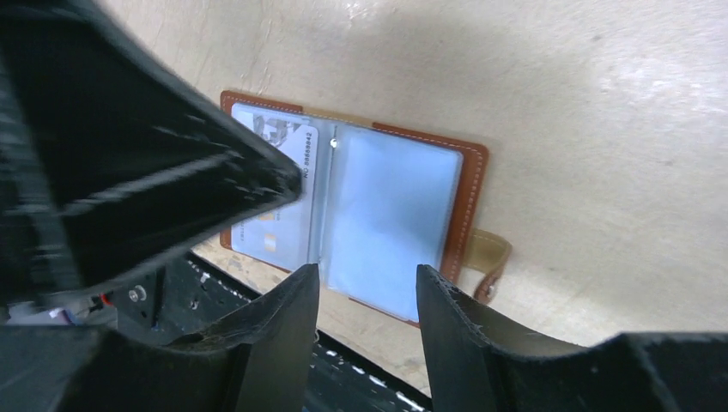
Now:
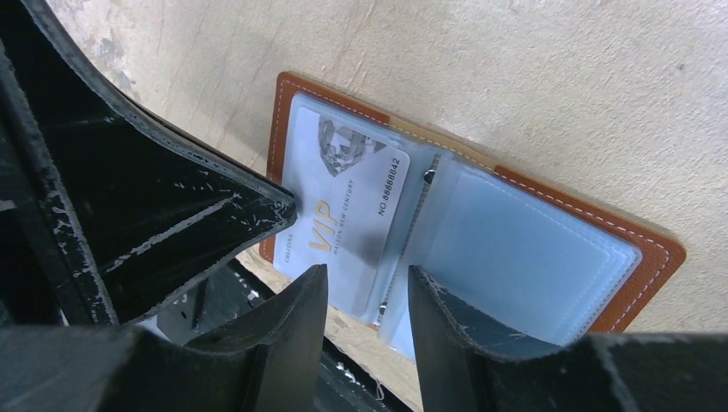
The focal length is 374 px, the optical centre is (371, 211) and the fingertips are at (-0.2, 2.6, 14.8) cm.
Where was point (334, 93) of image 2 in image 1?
[261, 98]
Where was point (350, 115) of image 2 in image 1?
[274, 110]
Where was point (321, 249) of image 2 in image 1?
[267, 219]
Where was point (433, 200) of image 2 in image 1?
[338, 157]
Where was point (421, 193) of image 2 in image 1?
[331, 155]
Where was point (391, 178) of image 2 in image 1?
[307, 148]
